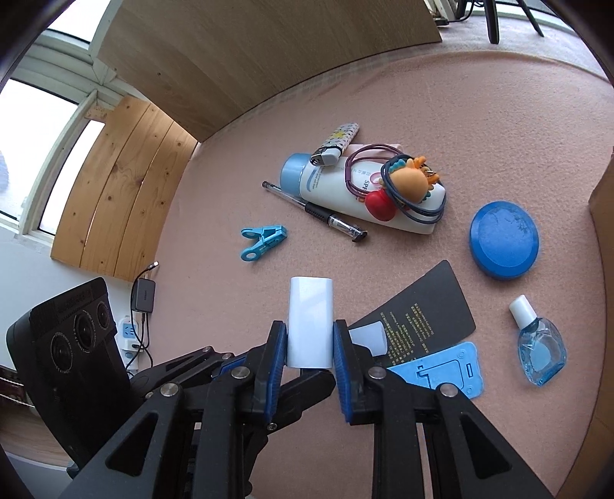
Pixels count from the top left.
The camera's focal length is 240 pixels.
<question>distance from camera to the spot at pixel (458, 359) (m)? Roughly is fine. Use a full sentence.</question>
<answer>The distance from the camera to the spot at pixel (458, 359) is 0.11 metres.</answer>
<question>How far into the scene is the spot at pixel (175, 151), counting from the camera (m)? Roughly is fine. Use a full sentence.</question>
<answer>Looking through the camera, the spot at pixel (175, 151) is about 0.46 metres away.</answer>
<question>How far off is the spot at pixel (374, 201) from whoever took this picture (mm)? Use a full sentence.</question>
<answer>The estimated depth of the spot at pixel (374, 201) from the camera is 135 millimetres.</answer>
